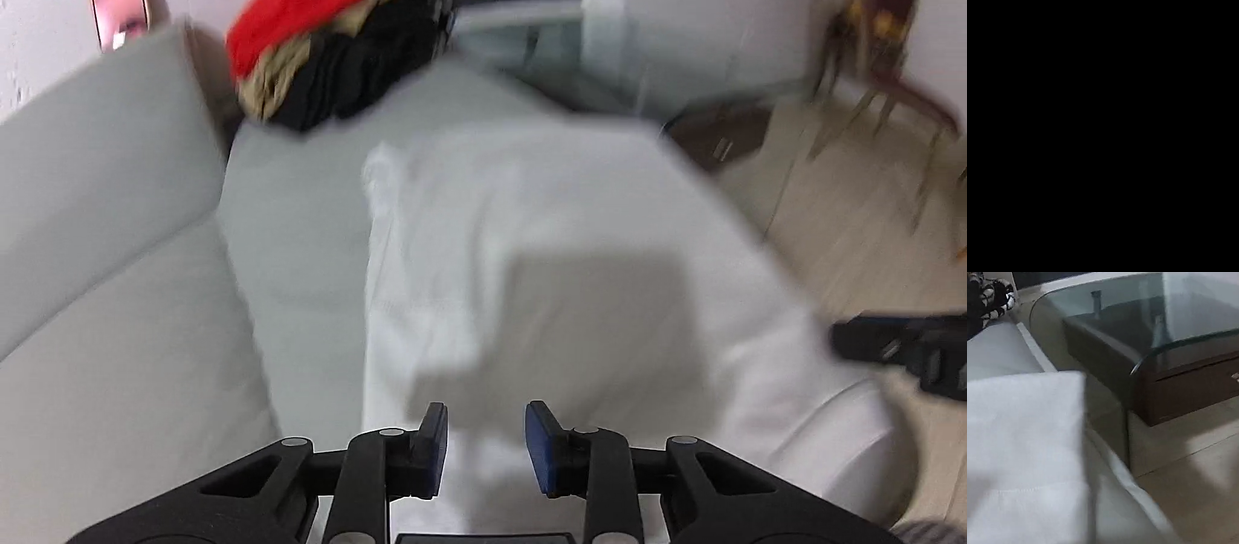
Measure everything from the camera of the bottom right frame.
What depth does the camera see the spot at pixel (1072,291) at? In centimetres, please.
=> 74.1cm
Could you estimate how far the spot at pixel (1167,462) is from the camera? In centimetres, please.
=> 77.0cm
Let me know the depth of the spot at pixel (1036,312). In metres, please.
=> 0.729m
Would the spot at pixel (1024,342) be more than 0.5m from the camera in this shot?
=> No
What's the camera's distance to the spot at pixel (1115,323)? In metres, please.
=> 0.564m
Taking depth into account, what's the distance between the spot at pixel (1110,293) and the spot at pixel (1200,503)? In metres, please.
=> 0.495m
